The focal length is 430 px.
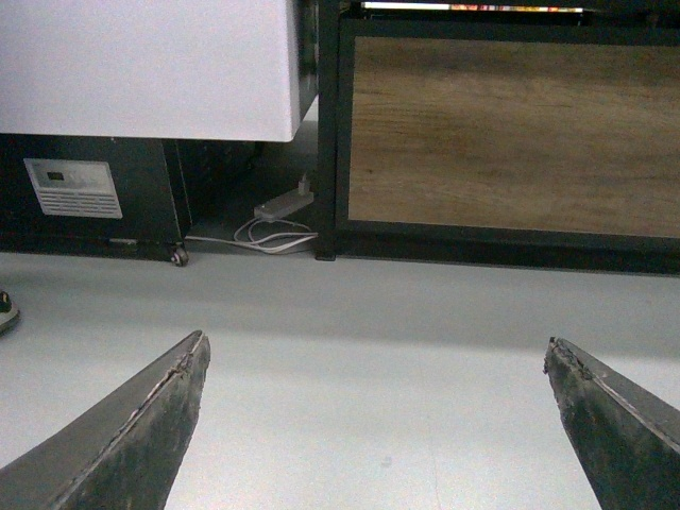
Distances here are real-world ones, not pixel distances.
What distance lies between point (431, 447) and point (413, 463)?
4.2 centimetres

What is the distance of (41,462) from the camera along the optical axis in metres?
0.061

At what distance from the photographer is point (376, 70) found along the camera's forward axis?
83.1 cm

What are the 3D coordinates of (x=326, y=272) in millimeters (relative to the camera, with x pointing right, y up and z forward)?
(-32, -33, 1057)

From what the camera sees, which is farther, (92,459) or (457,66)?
(457,66)

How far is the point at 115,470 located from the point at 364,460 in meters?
0.654

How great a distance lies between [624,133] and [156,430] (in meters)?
1.028

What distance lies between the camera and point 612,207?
931 millimetres

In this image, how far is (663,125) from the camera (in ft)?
2.756

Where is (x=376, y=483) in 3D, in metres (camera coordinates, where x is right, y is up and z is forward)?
(0.055, -0.332, 0.623)

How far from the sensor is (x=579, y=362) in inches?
3.41

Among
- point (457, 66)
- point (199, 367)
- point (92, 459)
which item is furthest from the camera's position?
point (457, 66)

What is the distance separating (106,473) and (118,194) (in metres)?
1.058

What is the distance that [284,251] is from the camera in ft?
3.664

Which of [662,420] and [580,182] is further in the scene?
[580,182]

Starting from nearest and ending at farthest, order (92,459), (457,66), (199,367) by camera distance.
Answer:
(92,459), (199,367), (457,66)

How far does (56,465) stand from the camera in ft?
0.198

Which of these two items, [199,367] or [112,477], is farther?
[199,367]

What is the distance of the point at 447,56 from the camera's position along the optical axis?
0.809 m

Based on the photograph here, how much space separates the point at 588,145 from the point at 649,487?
961 millimetres

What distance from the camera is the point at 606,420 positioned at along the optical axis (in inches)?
3.14

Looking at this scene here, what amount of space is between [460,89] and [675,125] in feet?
1.430

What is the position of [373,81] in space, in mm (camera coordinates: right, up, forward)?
(67, 354, 841)
